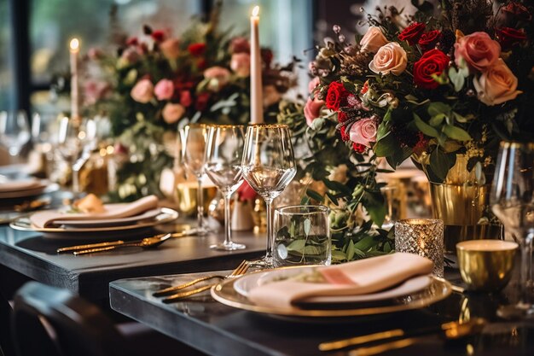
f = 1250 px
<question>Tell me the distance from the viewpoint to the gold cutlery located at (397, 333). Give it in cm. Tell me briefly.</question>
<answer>Roughly 152 centimeters.</answer>
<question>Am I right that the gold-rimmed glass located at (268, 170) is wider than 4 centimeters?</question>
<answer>Yes.</answer>
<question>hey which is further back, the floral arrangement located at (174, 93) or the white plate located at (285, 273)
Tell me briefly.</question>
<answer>the floral arrangement</answer>
